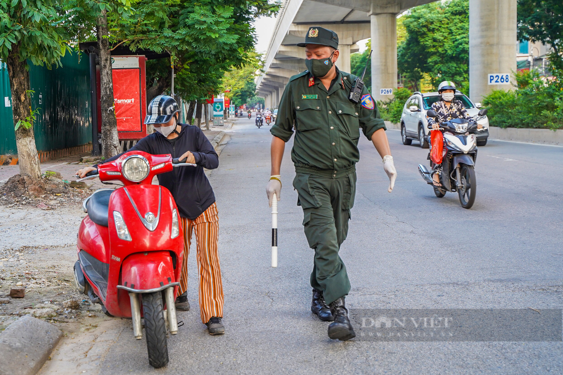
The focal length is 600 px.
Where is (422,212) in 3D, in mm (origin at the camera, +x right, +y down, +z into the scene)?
(1989, 352, 8453)

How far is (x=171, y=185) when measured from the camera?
411cm

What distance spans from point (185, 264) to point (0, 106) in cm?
1246

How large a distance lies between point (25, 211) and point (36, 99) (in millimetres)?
7747

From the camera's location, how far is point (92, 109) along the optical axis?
16000 mm

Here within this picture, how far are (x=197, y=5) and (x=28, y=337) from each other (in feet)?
43.7

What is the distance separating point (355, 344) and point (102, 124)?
11.5m

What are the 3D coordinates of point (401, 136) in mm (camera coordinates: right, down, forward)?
(5211, -2210, 26047)

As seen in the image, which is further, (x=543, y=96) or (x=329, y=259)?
(x=543, y=96)

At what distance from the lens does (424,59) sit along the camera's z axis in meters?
61.8

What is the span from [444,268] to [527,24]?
3448cm

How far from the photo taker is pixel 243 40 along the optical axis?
17922mm

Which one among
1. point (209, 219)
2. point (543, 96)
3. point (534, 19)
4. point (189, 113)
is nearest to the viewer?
point (209, 219)

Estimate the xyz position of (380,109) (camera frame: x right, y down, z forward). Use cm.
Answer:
(687, -542, 4169)

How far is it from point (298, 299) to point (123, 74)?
12396mm

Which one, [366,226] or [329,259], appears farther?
[366,226]

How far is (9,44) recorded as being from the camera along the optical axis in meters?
7.84

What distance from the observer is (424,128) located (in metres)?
19.6

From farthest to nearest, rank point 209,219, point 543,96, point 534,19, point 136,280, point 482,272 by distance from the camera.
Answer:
point 534,19 → point 543,96 → point 482,272 → point 209,219 → point 136,280

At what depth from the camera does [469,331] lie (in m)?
3.90

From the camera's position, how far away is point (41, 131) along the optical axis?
1562 centimetres

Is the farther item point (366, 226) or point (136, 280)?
point (366, 226)

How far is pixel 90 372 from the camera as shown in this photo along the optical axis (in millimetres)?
3504
